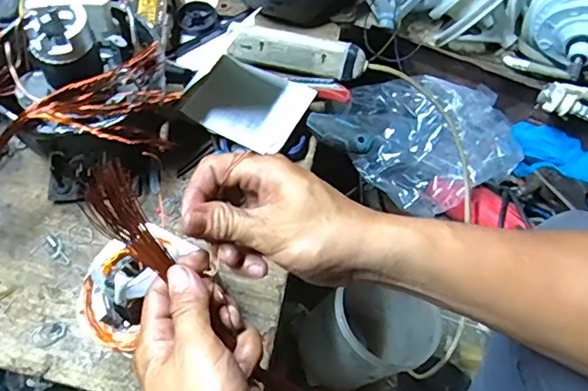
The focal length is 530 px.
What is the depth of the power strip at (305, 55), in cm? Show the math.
Edges: (232, 41), (367, 66)
True size ≈ 17.4 cm
Size in the image = √((367 − 232)² + (66 − 41)²) = 137 px
Distance = focal length × true size ÷ size in the image = 530 × 17.4 ÷ 137 = 67.3 cm
